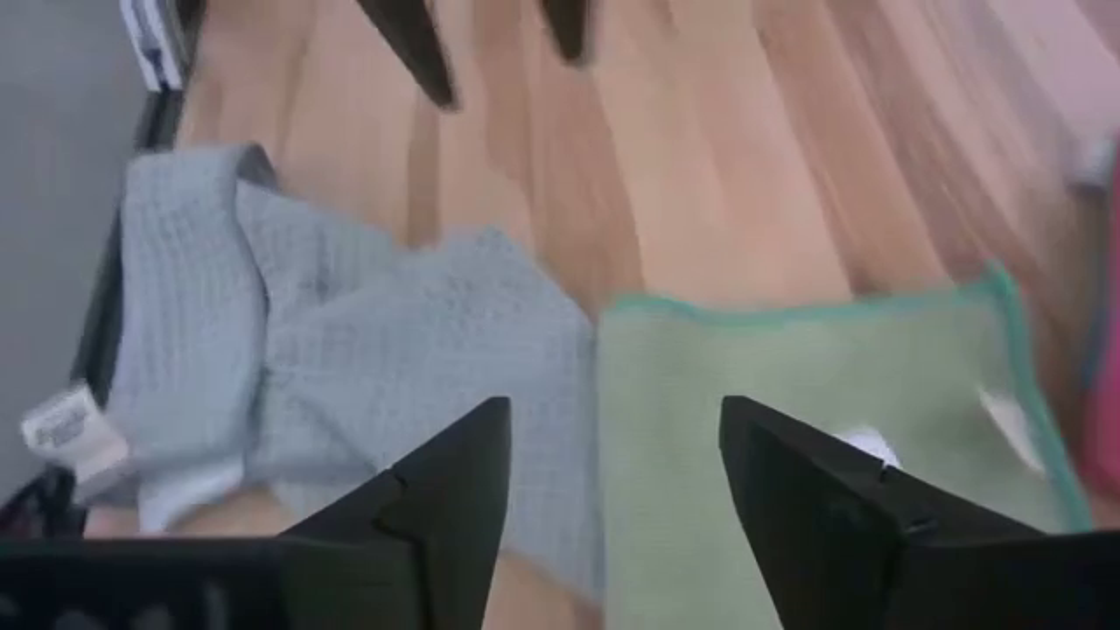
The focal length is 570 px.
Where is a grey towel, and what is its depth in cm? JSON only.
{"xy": [317, 342], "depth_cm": 23.0}
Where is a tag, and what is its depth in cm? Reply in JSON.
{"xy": [72, 436], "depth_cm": 21.0}
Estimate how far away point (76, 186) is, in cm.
29.0
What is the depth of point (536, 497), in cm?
21.6
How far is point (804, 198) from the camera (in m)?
0.268
